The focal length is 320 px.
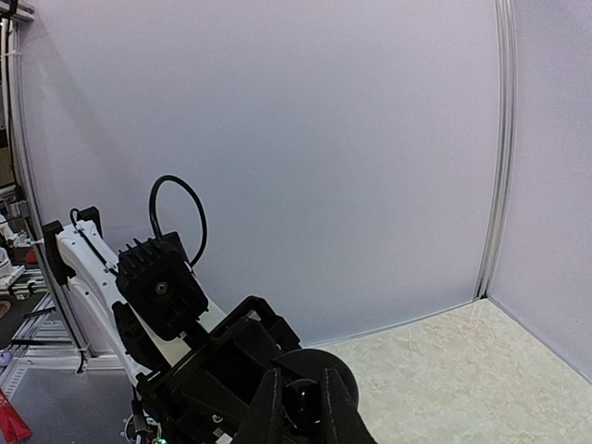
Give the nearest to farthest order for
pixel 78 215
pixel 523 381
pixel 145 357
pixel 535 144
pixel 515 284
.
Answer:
pixel 145 357
pixel 78 215
pixel 523 381
pixel 535 144
pixel 515 284

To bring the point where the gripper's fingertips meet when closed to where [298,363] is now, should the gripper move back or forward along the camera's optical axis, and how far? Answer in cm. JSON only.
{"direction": "forward", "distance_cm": 2.4}

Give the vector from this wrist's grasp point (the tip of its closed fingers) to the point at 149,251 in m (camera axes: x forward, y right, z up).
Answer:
(0.047, -0.072, 0.038)

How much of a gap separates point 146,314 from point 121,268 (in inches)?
1.07

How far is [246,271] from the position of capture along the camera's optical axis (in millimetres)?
597

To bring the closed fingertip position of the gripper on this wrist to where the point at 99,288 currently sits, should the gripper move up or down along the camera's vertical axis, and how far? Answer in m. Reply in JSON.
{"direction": "down", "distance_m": 0.030}

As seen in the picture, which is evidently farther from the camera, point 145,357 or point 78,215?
point 78,215

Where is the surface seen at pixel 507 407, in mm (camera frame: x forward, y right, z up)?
(405, 373, -331)

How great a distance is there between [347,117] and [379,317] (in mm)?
462

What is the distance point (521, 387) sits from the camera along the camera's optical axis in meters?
0.438

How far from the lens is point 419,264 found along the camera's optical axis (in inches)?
27.10

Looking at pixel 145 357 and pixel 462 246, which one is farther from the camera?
pixel 462 246

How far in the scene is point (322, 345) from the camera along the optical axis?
2.106 ft

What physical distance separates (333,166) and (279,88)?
0.561ft

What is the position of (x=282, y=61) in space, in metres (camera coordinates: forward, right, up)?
(0.486, -0.025, 0.268)

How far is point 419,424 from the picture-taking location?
1.374ft

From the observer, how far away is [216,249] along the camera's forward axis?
569 millimetres

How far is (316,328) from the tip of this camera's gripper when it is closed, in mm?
618

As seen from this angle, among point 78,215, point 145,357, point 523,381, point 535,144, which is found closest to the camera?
point 145,357

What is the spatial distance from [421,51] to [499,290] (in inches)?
24.54

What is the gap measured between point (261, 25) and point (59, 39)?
36.2cm

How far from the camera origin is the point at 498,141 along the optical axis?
2.085 ft

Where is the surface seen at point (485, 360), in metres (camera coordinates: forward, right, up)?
(0.526, 0.385, -0.286)

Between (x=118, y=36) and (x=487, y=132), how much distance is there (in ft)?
2.535

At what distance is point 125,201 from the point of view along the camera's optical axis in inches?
19.78

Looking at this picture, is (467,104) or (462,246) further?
(462,246)

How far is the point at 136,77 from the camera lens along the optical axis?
440 mm
